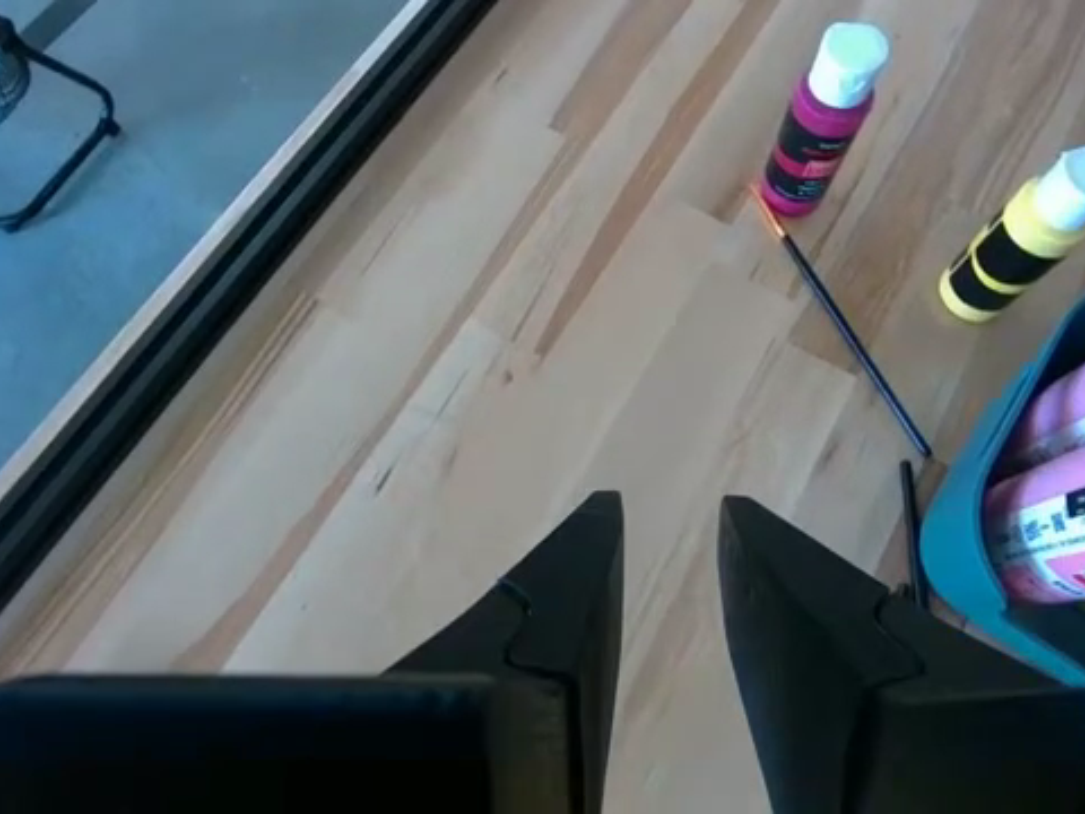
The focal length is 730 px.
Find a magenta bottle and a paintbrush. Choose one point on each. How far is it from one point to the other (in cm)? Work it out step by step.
Magenta bottle: pixel (832, 102), depth ≈ 30.4 cm
Paintbrush: pixel (776, 227), depth ≈ 37.4 cm
Offset across the image ≈ 3.6 cm
Depth offset = 37.4 − 30.4 = 7.0 cm
Straight-line distance = √(offset across the image² + depth offset²) = √(3.6² + 7.0²) = 7.9 cm
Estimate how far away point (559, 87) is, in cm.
40.1
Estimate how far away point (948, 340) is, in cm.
35.9
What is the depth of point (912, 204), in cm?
38.3
